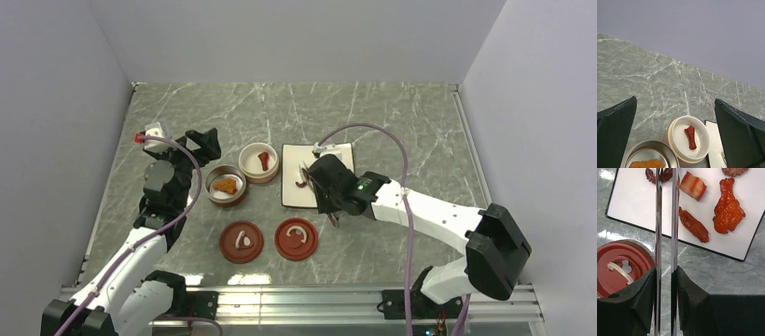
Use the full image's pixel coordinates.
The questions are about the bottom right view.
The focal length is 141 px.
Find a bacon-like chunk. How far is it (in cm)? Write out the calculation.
Location: (693, 185)
Endpoints: (682, 179), (704, 192)
Span in the image = √((704 − 682)² + (192 − 179)²) = 26 px
Physical span ≈ 3.4 cm
Distance = focal length × physical span ÷ span in the image = 141 × 3.4 ÷ 26 = 18.4 cm
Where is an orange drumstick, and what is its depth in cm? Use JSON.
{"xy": [729, 204], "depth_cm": 17.9}
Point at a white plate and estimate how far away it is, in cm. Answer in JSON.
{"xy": [636, 204], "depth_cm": 20.3}
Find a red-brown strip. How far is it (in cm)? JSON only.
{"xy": [694, 225], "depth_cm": 19.1}
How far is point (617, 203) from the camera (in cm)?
20.1
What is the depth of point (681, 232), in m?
0.208
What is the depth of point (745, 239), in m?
0.199
